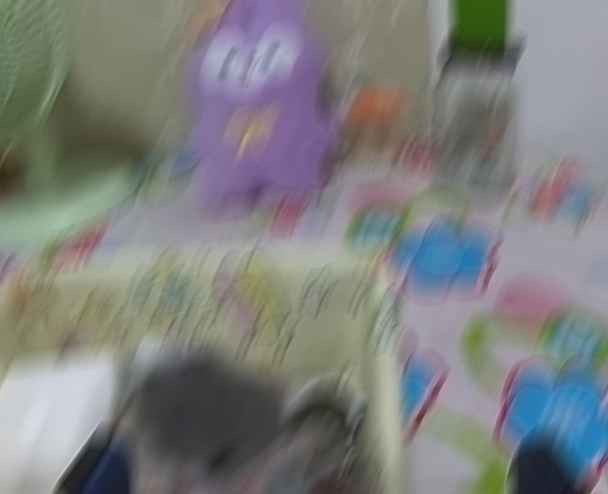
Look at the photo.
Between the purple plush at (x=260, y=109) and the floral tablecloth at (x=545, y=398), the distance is 342 millimeters.
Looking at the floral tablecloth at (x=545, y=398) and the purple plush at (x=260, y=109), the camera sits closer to the floral tablecloth.
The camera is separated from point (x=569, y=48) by 531 millimeters.
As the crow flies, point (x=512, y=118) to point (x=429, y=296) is 196 millimeters.
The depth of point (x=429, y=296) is 367 millimeters.
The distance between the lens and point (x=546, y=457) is 97 millimeters.
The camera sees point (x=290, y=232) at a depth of 462 millimeters.
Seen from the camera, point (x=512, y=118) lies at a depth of 446 millimeters.
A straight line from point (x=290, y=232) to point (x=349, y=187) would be 93 millimeters long.
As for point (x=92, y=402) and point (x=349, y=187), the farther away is point (x=349, y=187).
